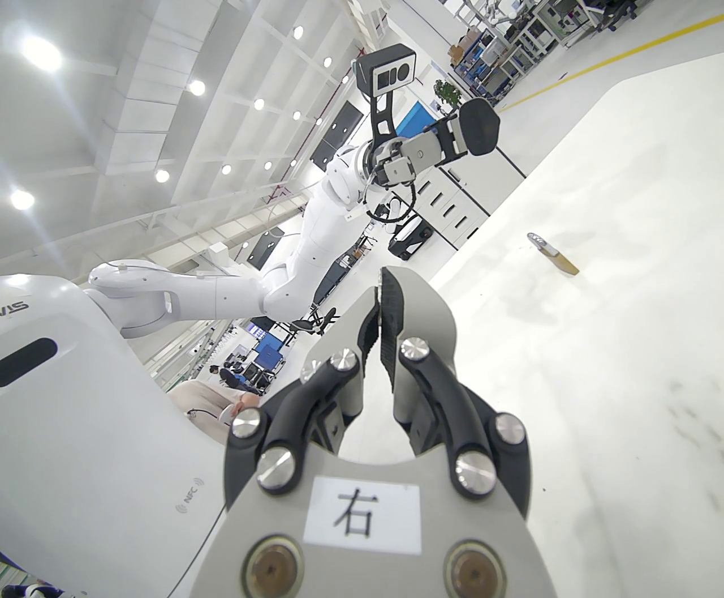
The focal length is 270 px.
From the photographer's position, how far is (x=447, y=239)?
2183 millimetres

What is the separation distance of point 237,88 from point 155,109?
4.478 feet

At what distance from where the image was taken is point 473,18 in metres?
4.78

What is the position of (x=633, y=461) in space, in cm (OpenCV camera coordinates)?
(17.5, 11.0, 15.6)

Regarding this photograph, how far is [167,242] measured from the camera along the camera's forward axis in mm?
4878

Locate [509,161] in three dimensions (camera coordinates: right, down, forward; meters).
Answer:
(1.099, -0.932, 1.929)

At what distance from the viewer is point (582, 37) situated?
372.6 cm

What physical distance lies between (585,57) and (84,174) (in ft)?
20.70

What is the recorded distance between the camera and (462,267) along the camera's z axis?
56.7 cm

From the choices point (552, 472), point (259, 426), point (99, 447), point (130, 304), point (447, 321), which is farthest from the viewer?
point (130, 304)

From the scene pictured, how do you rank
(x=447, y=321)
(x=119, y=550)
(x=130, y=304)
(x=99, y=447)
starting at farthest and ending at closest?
(x=130, y=304)
(x=99, y=447)
(x=119, y=550)
(x=447, y=321)

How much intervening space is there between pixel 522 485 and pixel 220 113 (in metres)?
5.28

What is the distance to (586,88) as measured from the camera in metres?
2.52

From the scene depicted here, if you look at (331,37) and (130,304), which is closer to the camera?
(130,304)

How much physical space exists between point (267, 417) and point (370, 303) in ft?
0.19

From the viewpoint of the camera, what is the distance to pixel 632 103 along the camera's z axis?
1.227 ft

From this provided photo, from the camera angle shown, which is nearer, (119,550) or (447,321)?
(447,321)

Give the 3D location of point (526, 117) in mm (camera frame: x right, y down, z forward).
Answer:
(2309, -2370, 3572)

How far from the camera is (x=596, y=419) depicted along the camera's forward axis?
19.1cm

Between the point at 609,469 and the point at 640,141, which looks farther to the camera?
the point at 640,141

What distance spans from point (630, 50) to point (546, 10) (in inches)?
106.65

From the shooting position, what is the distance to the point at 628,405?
0.18 meters

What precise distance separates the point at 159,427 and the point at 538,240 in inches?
19.85
